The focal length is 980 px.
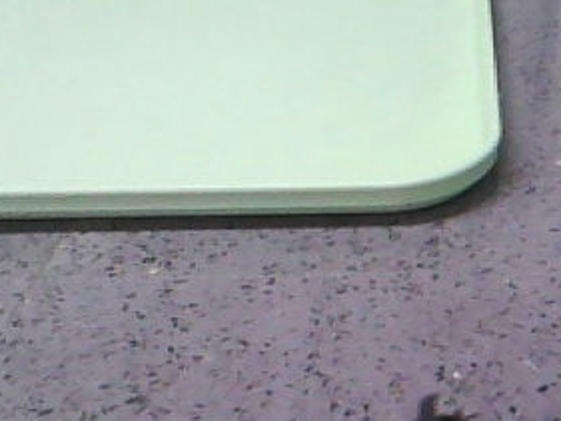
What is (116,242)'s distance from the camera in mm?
289

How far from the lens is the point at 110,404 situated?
228mm

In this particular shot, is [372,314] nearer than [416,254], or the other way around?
[372,314]

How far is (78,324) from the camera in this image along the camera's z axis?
0.841 feet

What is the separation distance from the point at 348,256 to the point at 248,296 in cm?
3.1

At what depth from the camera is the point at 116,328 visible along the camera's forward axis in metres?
0.254

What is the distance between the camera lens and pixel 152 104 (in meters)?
0.364

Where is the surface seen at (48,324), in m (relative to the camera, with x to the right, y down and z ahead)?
(-0.058, 0.029, 0.258)

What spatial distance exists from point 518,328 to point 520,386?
0.021 m

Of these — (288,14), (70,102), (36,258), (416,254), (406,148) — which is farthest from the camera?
(288,14)

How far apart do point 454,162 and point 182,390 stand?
0.120 metres

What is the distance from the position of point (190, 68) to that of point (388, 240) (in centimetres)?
14.8

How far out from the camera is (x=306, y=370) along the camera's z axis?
0.754 ft

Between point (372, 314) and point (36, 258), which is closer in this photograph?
point (372, 314)

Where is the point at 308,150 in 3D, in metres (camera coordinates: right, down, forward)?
(0.009, -0.020, 0.322)

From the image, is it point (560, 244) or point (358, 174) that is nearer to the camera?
point (560, 244)

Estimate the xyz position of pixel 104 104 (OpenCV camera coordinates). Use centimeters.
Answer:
(-6.3, -3.8, 36.7)

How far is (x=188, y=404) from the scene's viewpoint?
225mm

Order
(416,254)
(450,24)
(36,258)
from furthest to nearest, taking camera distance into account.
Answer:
1. (450,24)
2. (36,258)
3. (416,254)

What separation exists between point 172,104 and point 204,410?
16.4cm

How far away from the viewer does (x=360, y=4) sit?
1.443 ft

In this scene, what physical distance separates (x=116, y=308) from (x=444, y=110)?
0.139 meters

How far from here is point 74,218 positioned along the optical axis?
0.303m
